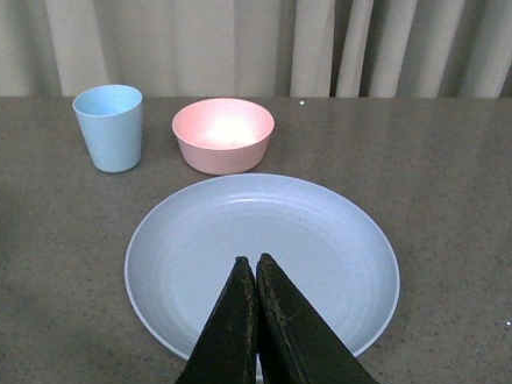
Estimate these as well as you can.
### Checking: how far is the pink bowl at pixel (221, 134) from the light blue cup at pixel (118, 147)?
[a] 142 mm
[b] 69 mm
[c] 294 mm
[a] 142 mm

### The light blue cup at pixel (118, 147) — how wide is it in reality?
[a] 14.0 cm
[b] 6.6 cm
[b] 6.6 cm

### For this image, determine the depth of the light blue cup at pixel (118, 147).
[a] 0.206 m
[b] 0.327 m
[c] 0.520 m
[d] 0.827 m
[c] 0.520 m

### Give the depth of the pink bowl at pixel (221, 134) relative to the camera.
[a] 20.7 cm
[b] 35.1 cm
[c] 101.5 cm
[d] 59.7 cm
[d] 59.7 cm

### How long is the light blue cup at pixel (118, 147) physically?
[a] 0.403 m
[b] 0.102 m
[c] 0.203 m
[b] 0.102 m

